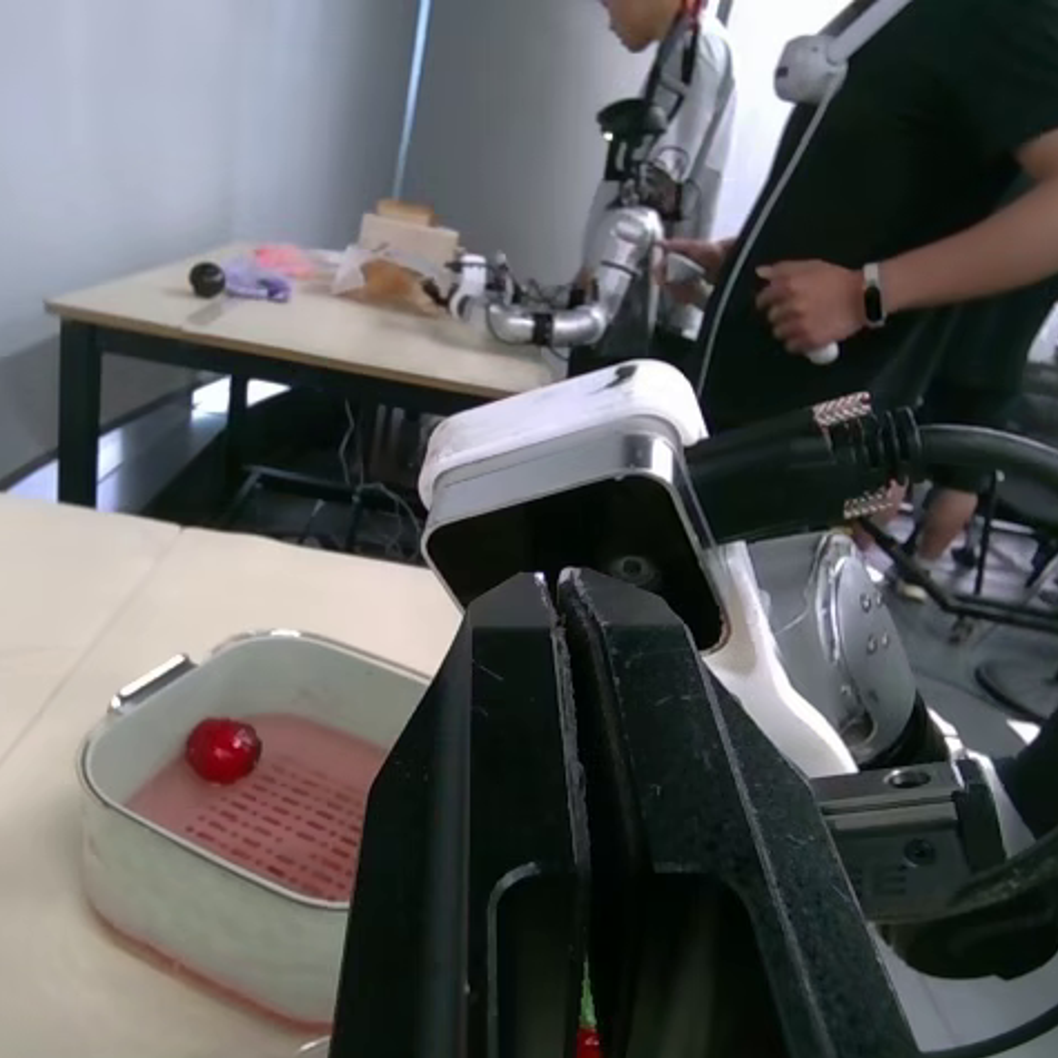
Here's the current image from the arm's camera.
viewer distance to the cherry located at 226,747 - 402mm
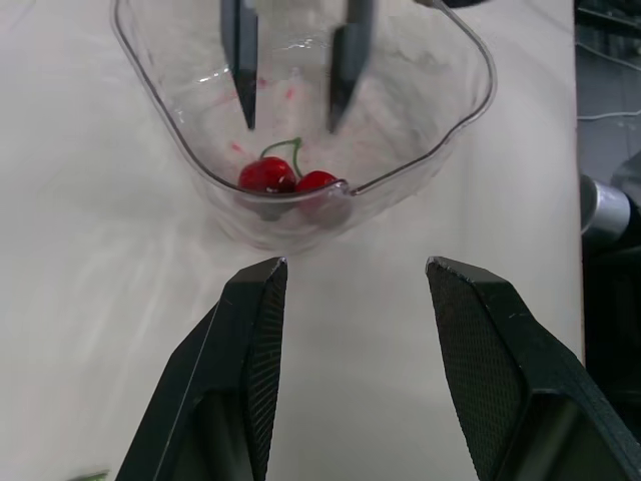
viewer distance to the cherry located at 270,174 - 210mm
